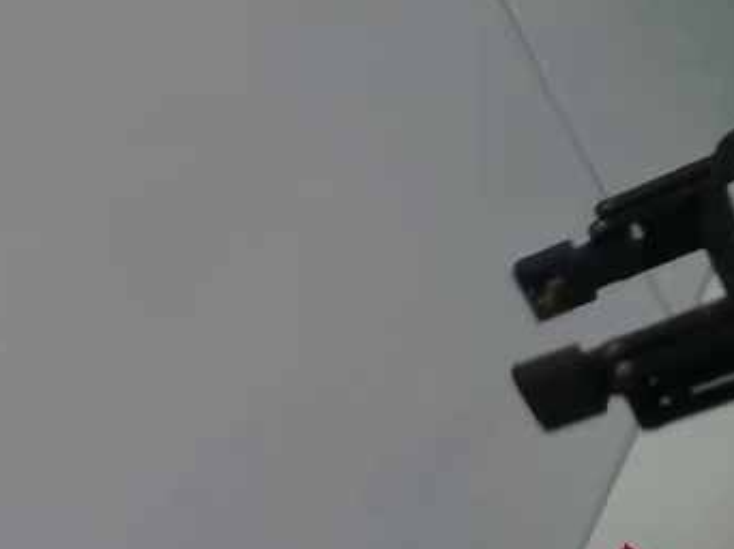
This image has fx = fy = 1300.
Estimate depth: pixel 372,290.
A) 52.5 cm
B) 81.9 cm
A) 52.5 cm
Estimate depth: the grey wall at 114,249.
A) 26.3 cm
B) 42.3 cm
B) 42.3 cm
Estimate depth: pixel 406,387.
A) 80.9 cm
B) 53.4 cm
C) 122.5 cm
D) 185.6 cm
B) 53.4 cm
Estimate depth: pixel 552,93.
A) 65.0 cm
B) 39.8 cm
A) 65.0 cm
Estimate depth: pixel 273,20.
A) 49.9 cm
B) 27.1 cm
A) 49.9 cm
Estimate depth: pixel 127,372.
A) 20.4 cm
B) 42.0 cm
B) 42.0 cm
